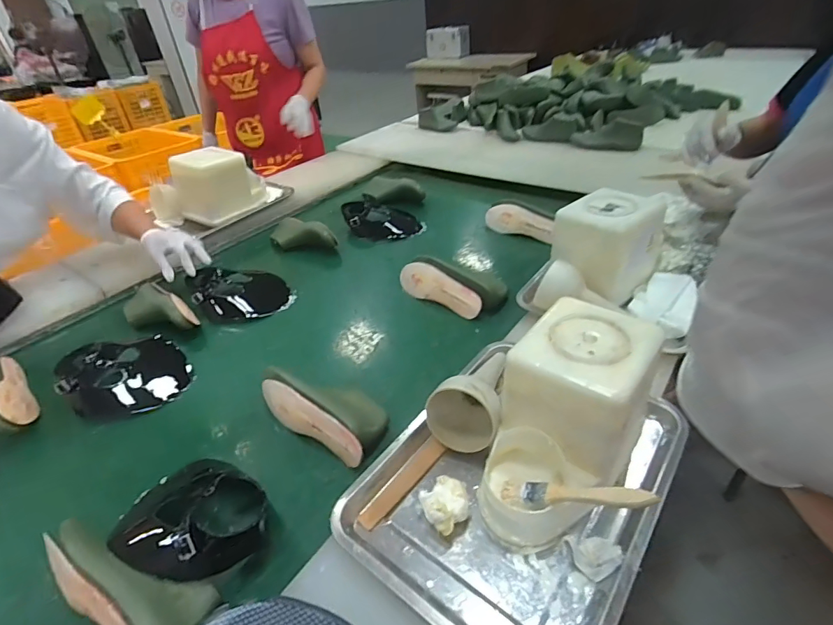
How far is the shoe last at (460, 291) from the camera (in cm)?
92.3
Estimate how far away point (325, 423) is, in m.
0.632
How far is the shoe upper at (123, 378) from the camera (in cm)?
76.6
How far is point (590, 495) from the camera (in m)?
0.417
